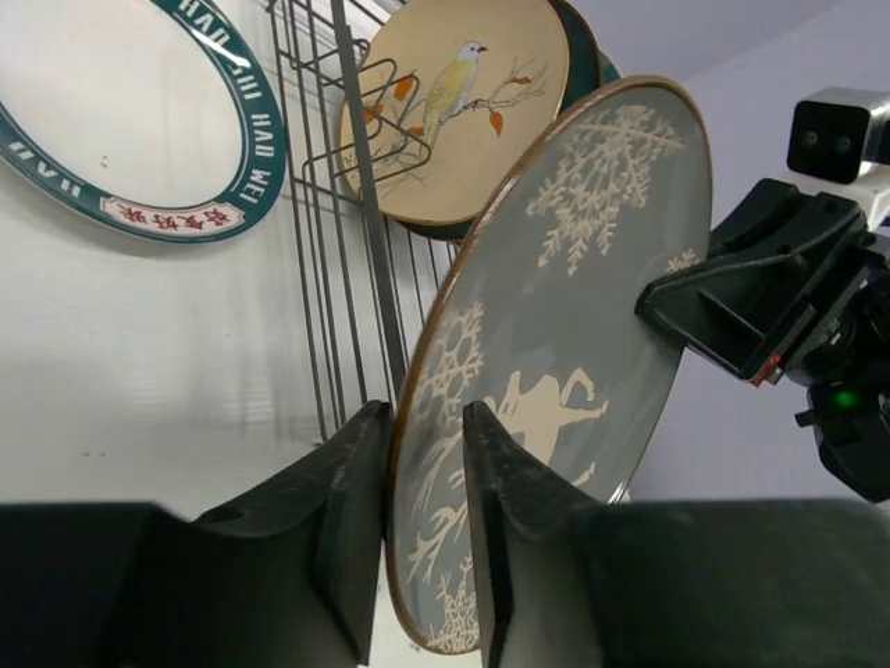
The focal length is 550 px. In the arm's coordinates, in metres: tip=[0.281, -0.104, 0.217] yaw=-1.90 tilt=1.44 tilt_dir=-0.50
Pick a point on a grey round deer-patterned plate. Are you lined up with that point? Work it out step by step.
Grey round deer-patterned plate: at (533, 333)
Going straight down, the gripper lands at: (427, 401)
Offset right in the picture ≈ 0.041 m
Offset up in the picture ≈ 0.033 m
Picture right, in the arm's axes = (cos(yaw), sin(yaw)) = (cos(-1.90), sin(-1.90)) = (-0.323, -0.946)
Picture up, in the arm's axes = (-sin(yaw), cos(yaw)) = (0.946, -0.323)
Move = offset right × picture right + offset up × picture up = 0.041 × (-0.323, -0.946) + 0.033 × (0.946, -0.323) = (0.018, -0.049) m
Goal = tip + move = (0.281, -0.104) + (0.018, -0.049) = (0.299, -0.153) m
Distance to move = √(0.018² + (-0.049)²) = 0.052 m
Lined up (within 0.02 m)? 0.052 ≥ 0.02, so no
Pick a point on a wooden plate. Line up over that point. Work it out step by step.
Wooden plate: at (492, 56)
Going straight down, the gripper lands at: (427, 401)
Offset right in the picture ≈ 0.128 m
Offset up in the picture ≈ 0.326 m
Picture right, in the arm's axes = (cos(yaw), sin(yaw)) = (cos(-1.90), sin(-1.90)) = (-0.323, -0.946)
Picture up, in the arm's axes = (-sin(yaw), cos(yaw)) = (0.946, -0.323)
Move = offset right × picture right + offset up × picture up = 0.128 × (-0.323, -0.946) + 0.326 × (0.946, -0.323) = (0.267, -0.226) m
Goal = tip + move = (0.281, -0.104) + (0.267, -0.226) = (0.548, -0.330) m
Distance to move = √(0.267² + (-0.226)²) = 0.350 m
Lined up before moving (within 0.02 m)? 0.350 ≥ 0.02, so no
